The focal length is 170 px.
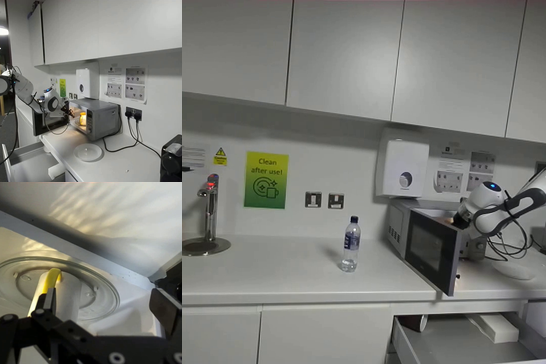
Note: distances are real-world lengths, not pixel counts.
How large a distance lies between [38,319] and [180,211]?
0.23 m

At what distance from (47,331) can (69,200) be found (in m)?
0.20

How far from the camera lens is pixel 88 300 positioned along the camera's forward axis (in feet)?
1.25

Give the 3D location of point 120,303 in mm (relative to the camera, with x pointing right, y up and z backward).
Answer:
(60, -62, -364)

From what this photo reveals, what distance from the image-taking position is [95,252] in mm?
319

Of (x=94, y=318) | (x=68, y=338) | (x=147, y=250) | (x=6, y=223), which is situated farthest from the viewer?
(x=94, y=318)

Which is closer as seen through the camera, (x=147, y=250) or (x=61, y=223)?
(x=61, y=223)

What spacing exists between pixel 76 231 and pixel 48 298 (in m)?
0.17

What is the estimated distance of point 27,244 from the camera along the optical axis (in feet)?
0.83

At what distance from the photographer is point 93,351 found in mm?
76

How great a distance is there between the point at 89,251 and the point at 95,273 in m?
0.05

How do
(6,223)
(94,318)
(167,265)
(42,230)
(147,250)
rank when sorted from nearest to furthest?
(6,223), (42,230), (147,250), (167,265), (94,318)

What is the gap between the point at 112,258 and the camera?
0.33 metres

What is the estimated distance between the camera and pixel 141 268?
344mm

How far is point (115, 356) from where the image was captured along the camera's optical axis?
75 mm

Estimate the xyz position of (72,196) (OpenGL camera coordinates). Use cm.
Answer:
(-2.5, 10.3, -23.3)

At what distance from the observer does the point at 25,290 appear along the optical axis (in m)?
0.37

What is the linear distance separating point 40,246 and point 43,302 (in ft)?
0.49

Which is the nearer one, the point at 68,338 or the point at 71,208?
the point at 68,338

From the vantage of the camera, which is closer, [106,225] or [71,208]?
[71,208]

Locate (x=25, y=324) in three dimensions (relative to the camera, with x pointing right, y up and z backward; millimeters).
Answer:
(-41, -33, -106)

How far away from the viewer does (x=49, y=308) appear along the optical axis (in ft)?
0.39

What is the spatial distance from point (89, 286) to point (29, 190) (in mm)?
189
